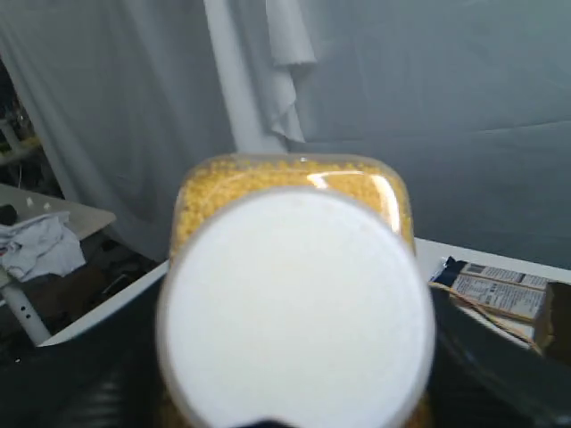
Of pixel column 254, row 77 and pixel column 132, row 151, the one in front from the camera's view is pixel column 254, row 77.
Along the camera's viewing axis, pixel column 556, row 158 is 0.87 m out.
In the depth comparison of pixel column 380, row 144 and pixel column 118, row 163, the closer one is pixel column 380, row 144.
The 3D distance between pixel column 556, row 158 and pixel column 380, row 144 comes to 0.38 m.
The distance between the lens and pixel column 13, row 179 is 3.30 m.
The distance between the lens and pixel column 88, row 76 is 1.97 m.
